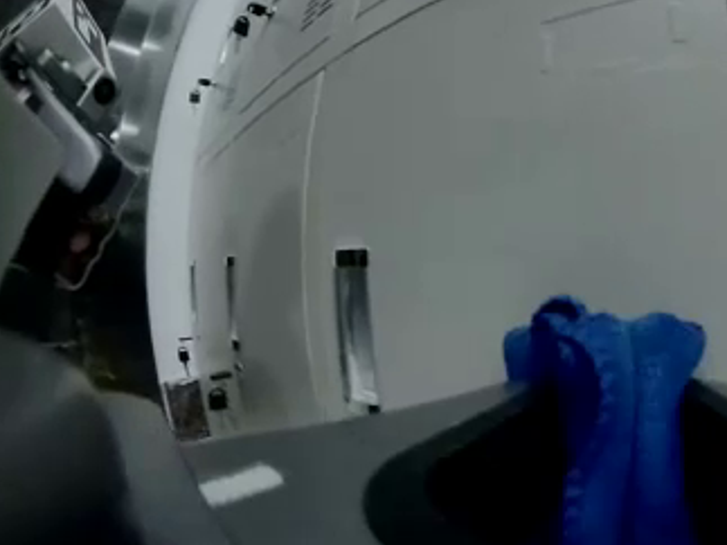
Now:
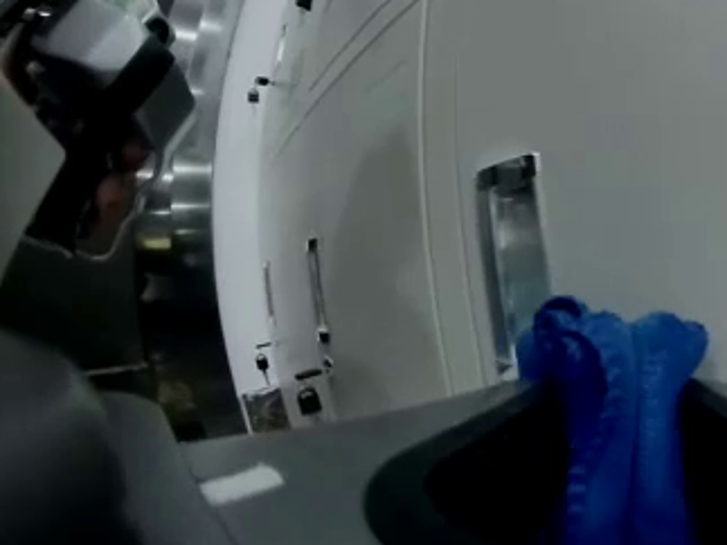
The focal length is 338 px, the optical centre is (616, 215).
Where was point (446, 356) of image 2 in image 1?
[318, 385]
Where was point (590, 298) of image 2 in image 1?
[397, 367]
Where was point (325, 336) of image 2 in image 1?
[236, 344]
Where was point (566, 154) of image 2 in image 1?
[386, 257]
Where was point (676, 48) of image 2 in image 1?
[456, 194]
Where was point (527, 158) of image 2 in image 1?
[364, 252]
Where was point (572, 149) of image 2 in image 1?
[390, 255]
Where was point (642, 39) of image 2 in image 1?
[438, 179]
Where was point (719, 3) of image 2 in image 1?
[488, 161]
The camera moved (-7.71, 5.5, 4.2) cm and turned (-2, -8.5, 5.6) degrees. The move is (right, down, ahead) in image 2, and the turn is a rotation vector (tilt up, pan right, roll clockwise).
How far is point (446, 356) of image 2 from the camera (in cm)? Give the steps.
Same point in image 1: (318, 385)
Lens distortion: too large to triangulate
Depth: about 18.0 cm
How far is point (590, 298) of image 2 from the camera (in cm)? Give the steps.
Same point in image 1: (397, 367)
Lens distortion: too large to triangulate
Depth: about 13.7 cm
